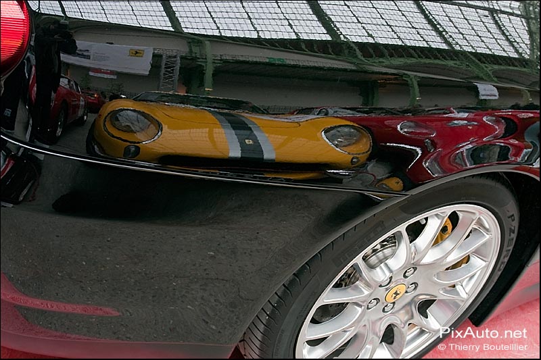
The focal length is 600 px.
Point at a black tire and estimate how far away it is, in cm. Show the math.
Pixel: (357, 240)
Edge pixels: (239, 343), (509, 189)
Size in the image = √((509 - 239)² + (343 - 189)²) = 311 px
Real size ≈ 62.1 cm
Depth = focal length × real size / size in the image = 600 × 62.1 / 311 = 119.8 cm
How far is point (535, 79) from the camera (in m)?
1.177
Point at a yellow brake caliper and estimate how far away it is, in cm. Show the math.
Pixel: (444, 236)
Edge pixels: (445, 219), (459, 267)
Size in the image = √((459 - 445)² + (267 - 219)²) = 50 px
Real size ≈ 11.3 cm
Depth = focal length × real size / size in the image = 600 × 11.3 / 50 = 135.6 cm
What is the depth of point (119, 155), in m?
0.981
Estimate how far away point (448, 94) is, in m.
1.098
